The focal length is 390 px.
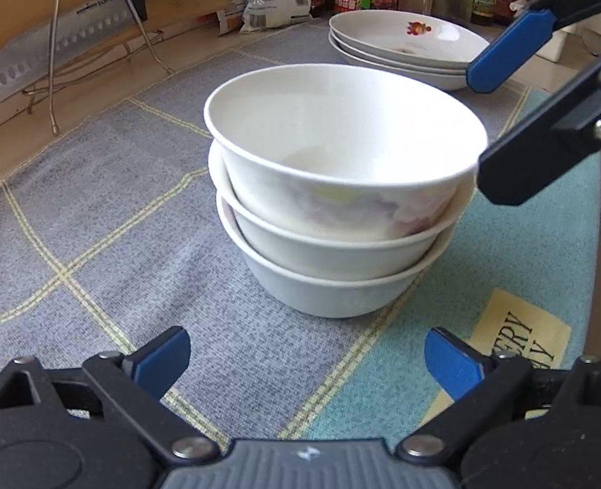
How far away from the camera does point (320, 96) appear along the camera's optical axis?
0.190 m

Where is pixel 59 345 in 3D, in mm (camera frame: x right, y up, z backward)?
(-125, -53, -172)

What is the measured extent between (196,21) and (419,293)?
512 millimetres

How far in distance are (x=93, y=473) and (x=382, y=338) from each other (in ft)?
0.506

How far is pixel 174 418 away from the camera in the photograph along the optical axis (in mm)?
69

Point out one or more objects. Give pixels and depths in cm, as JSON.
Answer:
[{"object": "grey cloth", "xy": [65, 222], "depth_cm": 23.3}]

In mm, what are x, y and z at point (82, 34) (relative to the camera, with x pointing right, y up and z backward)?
(-212, 201, -297)

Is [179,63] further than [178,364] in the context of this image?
Yes

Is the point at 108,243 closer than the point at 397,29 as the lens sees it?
Yes

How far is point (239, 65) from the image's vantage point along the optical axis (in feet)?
1.307

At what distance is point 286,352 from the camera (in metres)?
0.178

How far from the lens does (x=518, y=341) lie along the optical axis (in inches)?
7.03

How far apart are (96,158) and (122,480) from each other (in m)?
0.287

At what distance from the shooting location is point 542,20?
0.135m

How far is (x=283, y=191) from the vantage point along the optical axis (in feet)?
0.380

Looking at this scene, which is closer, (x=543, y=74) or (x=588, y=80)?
(x=588, y=80)

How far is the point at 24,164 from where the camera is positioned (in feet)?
0.920

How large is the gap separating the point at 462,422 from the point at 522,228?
211 mm
